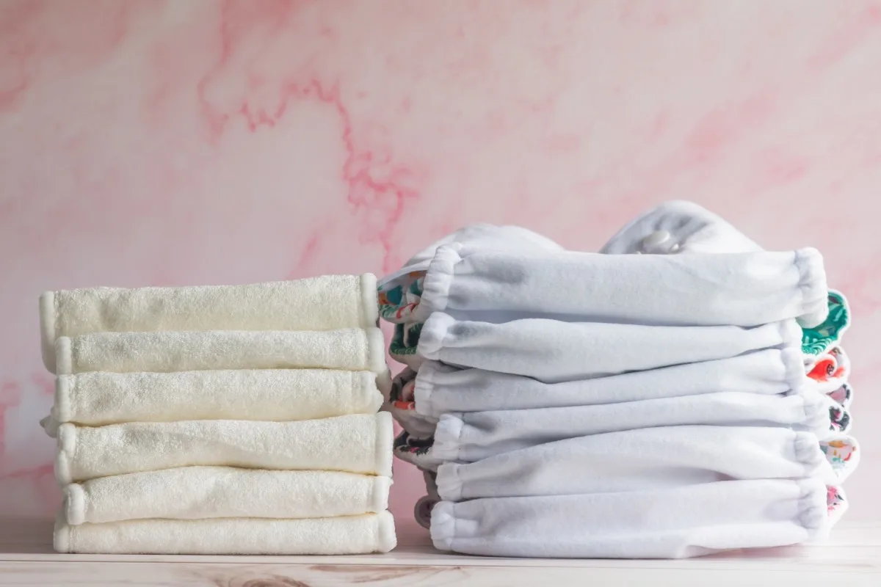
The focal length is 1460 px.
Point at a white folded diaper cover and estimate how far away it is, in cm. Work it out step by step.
Pixel: (651, 460)
Edges: (436, 478), (855, 450)
Apparent size = √((855 − 436)² + (478 − 450)²) = 420 px
True size ≈ 16.5 cm
Distance from the camera = focal length × true size ÷ apparent size = 1460 × 16.5 ÷ 420 = 57.4 cm
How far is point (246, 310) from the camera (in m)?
0.597
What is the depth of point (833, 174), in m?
0.751
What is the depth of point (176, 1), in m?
0.769
